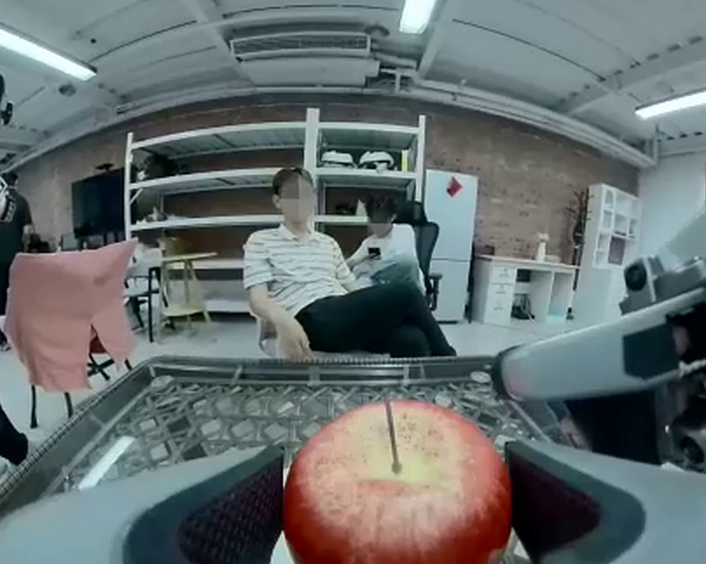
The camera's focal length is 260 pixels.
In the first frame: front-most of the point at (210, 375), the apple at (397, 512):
The apple at (397, 512)
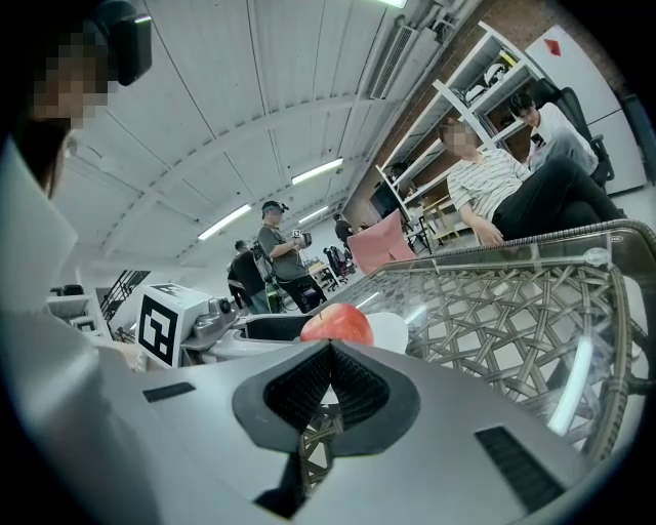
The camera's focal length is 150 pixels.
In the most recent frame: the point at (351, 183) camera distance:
508.1cm
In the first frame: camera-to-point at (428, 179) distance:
247.6cm
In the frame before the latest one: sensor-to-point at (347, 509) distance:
7.6cm
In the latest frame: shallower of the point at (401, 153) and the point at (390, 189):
The point at (401, 153)
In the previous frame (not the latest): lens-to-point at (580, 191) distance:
301.8cm
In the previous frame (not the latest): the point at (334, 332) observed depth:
101.0cm
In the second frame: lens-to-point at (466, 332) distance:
12.2cm
